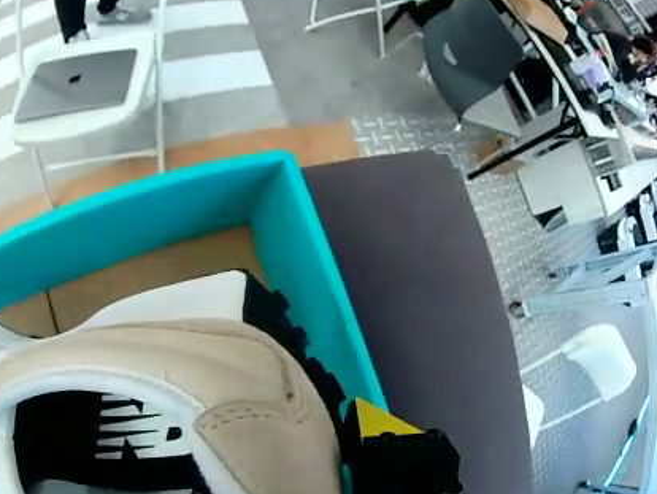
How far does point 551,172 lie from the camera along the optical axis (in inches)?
61.44

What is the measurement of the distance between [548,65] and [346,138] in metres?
0.910

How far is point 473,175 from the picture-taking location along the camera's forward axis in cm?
157.8

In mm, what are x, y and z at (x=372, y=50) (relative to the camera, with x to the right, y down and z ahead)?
(234, -1085, 1596)

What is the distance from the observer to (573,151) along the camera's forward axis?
1.392 meters

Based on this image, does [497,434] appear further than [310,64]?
No

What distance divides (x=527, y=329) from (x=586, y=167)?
0.954 meters

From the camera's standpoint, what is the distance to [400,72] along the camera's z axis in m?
1.633

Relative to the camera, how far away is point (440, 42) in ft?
3.160

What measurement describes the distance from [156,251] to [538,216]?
216.1cm

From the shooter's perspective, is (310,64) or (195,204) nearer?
(195,204)

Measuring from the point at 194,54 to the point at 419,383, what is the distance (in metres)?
1.469

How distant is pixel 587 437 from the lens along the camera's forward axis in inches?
66.25

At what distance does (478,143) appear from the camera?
1730 millimetres

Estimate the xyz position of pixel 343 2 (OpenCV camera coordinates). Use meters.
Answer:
(0.089, -1.508, 1.649)

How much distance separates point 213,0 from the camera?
4.271 feet

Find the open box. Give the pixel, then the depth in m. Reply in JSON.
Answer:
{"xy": [116, 212], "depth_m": 0.168}

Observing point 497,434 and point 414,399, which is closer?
point 414,399
